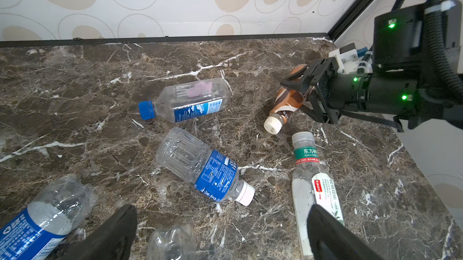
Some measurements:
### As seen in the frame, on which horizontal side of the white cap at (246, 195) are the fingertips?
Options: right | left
left

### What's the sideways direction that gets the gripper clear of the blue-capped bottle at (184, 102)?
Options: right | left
right

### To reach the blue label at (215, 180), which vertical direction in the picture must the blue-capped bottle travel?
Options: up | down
down

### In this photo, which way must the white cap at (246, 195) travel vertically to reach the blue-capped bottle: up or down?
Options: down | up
up

